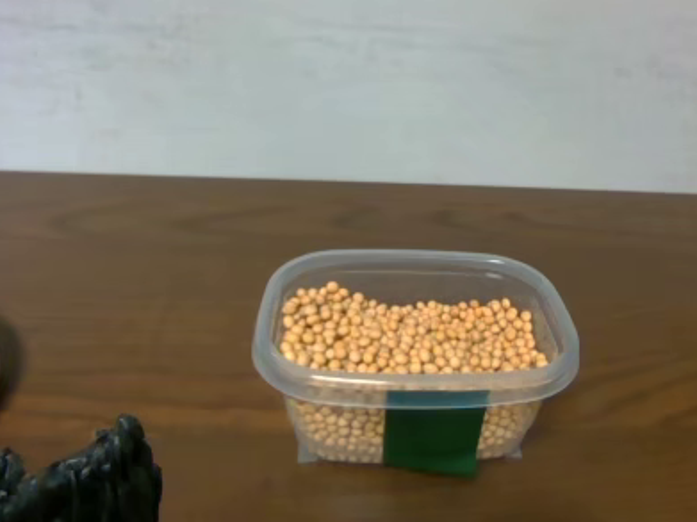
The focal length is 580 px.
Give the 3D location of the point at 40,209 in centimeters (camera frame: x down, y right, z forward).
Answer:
(-4.6, -27.4, 56.4)

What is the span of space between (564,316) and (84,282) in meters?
0.347

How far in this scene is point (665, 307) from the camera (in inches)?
16.56

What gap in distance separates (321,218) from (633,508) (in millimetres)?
361

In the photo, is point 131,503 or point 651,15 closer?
point 131,503

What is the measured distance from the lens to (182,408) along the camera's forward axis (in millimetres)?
340

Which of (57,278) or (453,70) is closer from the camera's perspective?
(57,278)

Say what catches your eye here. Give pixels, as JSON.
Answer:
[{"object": "clear plastic container", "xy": [414, 355]}]

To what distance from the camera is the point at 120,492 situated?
0.092 m

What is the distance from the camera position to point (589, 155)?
60.2 centimetres

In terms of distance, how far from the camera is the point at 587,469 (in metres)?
0.291

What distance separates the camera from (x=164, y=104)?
585 millimetres

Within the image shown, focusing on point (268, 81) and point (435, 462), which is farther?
point (268, 81)

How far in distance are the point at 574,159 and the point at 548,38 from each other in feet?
0.433

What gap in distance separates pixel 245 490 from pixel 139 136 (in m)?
0.417

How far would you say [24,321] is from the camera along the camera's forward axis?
415 millimetres

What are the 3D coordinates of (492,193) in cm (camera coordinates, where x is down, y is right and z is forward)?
(-7.2, 15.4, 60.2)

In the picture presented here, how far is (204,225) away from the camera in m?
0.534
